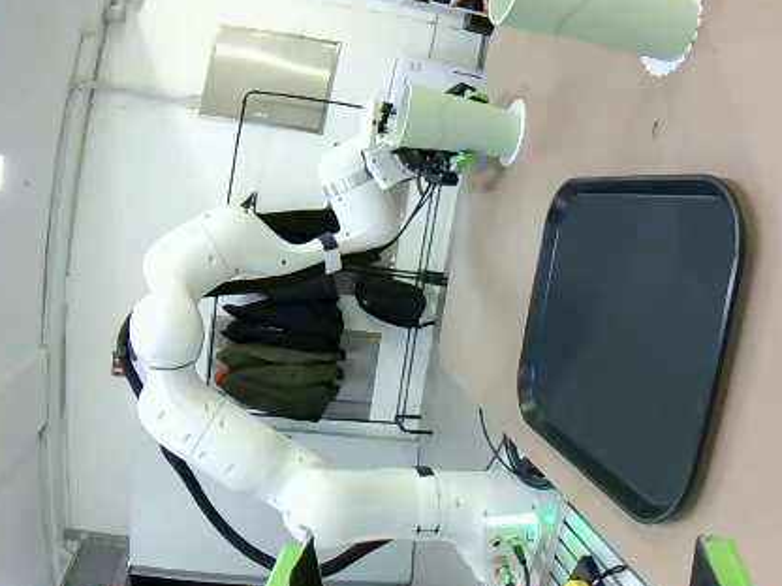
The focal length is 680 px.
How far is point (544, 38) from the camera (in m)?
0.821
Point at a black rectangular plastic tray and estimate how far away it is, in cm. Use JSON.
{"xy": [640, 263], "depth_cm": 56.6}
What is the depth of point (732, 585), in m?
0.133
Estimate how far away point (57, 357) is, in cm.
386.0
